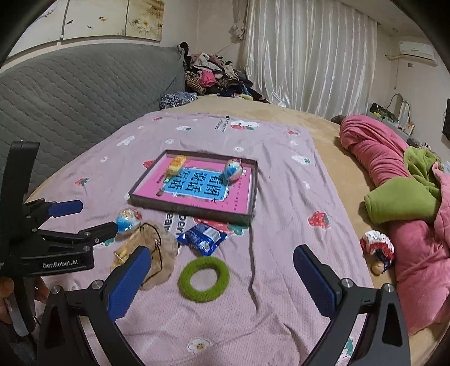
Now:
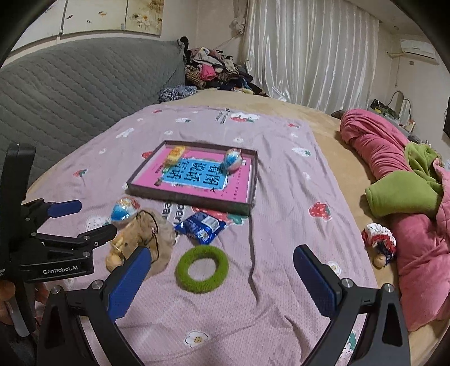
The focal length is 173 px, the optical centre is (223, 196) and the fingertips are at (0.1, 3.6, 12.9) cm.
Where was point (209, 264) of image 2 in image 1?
[210, 274]
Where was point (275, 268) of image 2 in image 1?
[274, 277]
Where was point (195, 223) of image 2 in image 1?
[197, 235]
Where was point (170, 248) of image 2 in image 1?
[172, 259]
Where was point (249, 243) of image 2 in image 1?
[249, 254]
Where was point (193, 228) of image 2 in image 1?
[195, 239]
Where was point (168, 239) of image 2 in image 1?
[170, 250]
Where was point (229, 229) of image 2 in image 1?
[230, 239]
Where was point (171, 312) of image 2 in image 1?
[174, 320]
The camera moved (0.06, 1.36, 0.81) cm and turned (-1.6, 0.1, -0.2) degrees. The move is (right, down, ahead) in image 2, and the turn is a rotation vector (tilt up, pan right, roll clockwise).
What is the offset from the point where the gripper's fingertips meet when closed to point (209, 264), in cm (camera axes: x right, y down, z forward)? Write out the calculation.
Match in image 1: (210, 274)
Lens distortion: small
Corrected for the turn = (210, 274) rotated by (1.6, -0.1, 0.2) degrees = (210, 268)
Disparity in y = 268 - 264 = 4 px, too small to triangulate
Depth ≈ 26.4 cm
Right of the camera ≈ -2.3 cm
Down from the camera ≈ 11.0 cm
From the fingertips = (right, down, depth) - fingertips = (-2.3, 11.0, 26.4) - (0.1, 3.6, 12.9) = (-2.4, 7.4, 13.5) cm
Between the fingers? no
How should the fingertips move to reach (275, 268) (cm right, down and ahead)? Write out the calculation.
Match in image 1: (274, 277)
Lens distortion: too large to triangulate
Depth ≈ 26.2 cm
Right of the camera ≈ 8.6 cm
Down from the camera ≈ 11.9 cm
From the fingertips = (right, down, depth) - fingertips = (8.6, 11.9, 26.2) - (0.1, 3.6, 12.9) = (8.5, 8.3, 13.3) cm
Between the fingers? no
